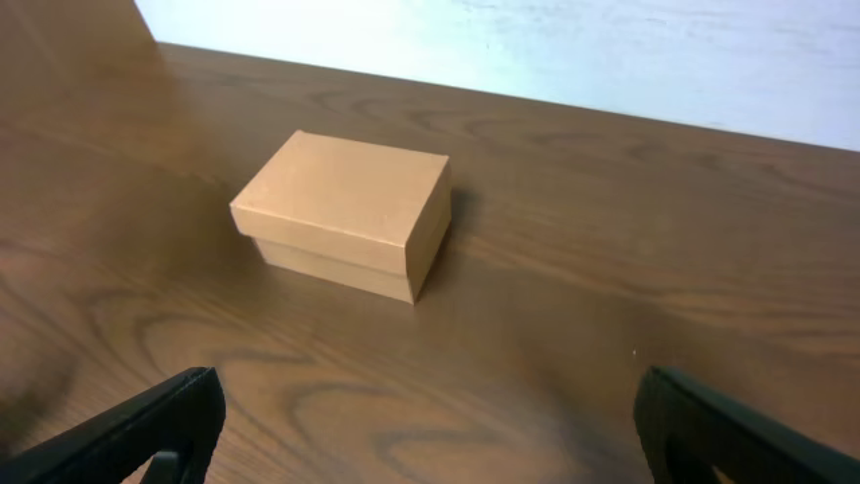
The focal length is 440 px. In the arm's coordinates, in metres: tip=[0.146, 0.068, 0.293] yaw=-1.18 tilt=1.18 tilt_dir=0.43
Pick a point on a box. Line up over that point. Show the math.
Box: pixel (341, 209)
Spot straight below the gripper: below the image
Offset right in the image ≈ -0.103 m
Offset up in the image ≈ 0.276 m
Image right, in the arm's axes = (cos(yaw), sin(yaw)) = (cos(-1.18), sin(-1.18)) = (0.381, -0.925)
Image up, in the arm's axes = (-sin(yaw), cos(yaw)) = (0.925, 0.381)
Move = offset right · image right + offset up · image up = -0.103 · (0.381, -0.925) + 0.276 · (0.925, 0.381) = (0.216, 0.200) m
Goal = tip + move = (0.146, 0.068) + (0.216, 0.200) = (0.362, 0.268) m
Distance to move = √(0.216² + 0.200²) = 0.294 m
Lined up before the move (within 0.02 m)? 0.294 ≥ 0.02, so no
